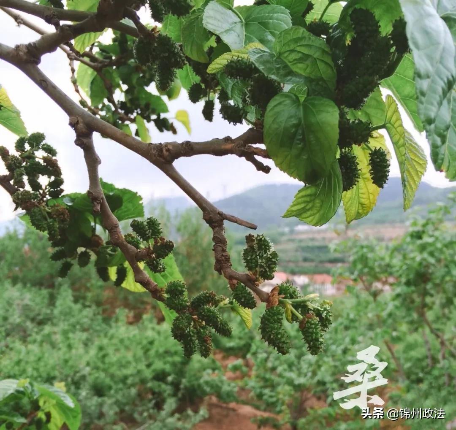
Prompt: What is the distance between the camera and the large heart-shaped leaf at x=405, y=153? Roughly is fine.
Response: Approximately 32 cm.

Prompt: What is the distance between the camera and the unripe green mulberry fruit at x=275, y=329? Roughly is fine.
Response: Approximately 31 cm.

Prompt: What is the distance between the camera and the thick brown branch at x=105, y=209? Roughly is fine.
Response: Approximately 36 cm.

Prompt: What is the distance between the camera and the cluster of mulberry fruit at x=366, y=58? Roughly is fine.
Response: Approximately 29 cm.

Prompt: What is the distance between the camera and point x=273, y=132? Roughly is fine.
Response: Approximately 29 cm.

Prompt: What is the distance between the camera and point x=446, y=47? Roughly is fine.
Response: Approximately 26 cm.

